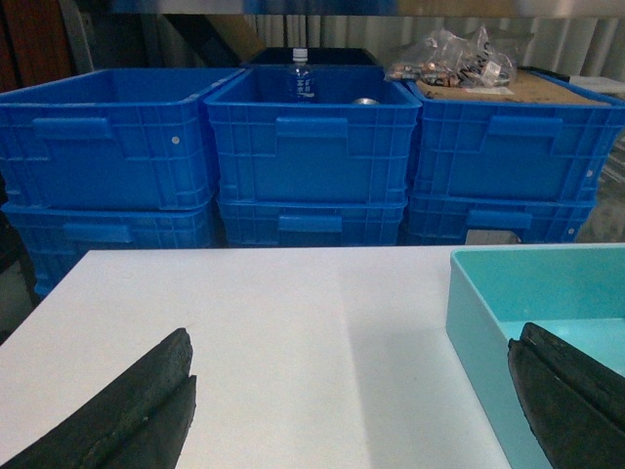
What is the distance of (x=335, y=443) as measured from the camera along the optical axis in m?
0.339

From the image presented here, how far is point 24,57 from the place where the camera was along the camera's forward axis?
0.811m

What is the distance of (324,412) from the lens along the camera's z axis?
364 millimetres

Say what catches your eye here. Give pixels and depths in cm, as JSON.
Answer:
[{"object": "blue box", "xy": [479, 313], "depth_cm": 35.2}]

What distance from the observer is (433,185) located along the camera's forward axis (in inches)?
26.12

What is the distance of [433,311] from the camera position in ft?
1.597

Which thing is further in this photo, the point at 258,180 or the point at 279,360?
the point at 258,180

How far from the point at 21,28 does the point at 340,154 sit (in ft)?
2.405

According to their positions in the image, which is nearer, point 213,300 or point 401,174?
point 213,300

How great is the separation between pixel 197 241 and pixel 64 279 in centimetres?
18.6

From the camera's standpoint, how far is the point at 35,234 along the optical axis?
623 millimetres

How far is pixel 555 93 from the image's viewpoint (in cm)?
72.7

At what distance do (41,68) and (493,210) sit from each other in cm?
96.1

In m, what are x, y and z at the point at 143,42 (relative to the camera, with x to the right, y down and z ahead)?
(-0.513, -0.579, 1.125)

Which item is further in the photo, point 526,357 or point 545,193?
point 545,193

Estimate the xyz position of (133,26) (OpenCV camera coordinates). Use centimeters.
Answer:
(-52.4, -60.5, 109.0)

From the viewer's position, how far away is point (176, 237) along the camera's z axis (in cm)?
61.4

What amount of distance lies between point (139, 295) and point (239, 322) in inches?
5.89
